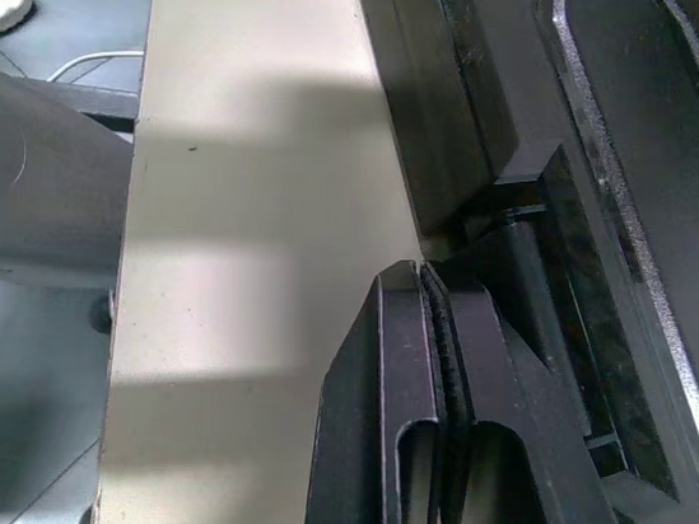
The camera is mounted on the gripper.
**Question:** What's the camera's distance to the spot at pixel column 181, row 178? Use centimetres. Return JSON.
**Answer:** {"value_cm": 10.7}

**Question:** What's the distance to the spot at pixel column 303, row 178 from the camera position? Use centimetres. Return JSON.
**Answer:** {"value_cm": 11.6}

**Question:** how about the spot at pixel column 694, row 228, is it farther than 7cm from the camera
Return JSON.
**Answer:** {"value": true}

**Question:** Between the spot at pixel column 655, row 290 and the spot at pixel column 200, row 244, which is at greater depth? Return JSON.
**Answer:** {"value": "spot at pixel column 200, row 244"}

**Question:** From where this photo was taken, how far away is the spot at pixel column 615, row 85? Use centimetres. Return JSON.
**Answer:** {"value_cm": 9.1}

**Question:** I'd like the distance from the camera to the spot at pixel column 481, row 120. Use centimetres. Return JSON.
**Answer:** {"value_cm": 8.6}

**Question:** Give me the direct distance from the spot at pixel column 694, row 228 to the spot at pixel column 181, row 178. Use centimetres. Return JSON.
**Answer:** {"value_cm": 10.0}

